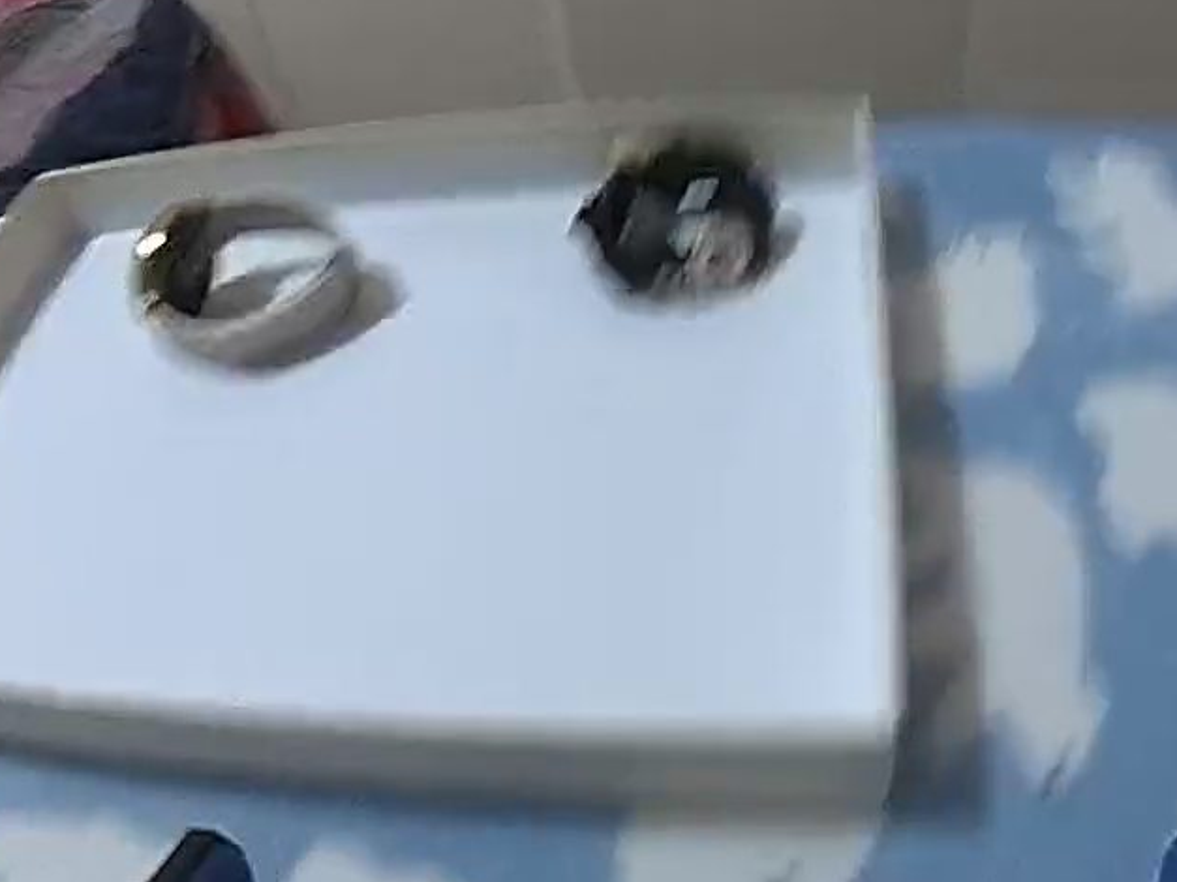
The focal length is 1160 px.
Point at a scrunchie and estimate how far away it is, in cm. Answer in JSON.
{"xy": [676, 231], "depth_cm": 35.8}
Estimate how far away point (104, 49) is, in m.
1.108
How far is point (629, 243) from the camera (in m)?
0.359
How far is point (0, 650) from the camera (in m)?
0.287
